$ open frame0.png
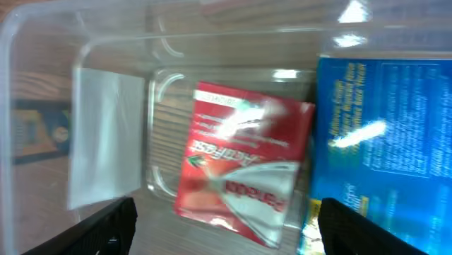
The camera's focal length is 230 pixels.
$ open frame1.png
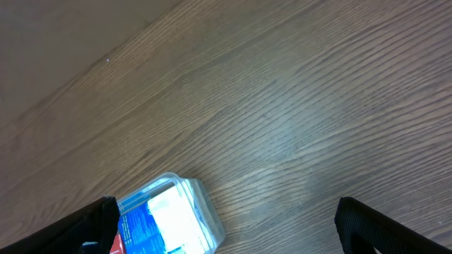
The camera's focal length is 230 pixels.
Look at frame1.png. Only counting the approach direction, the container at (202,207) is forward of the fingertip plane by 8 inches.
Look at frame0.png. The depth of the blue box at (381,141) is 4 inches.
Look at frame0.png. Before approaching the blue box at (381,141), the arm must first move 3 inches right and 1 inch up.
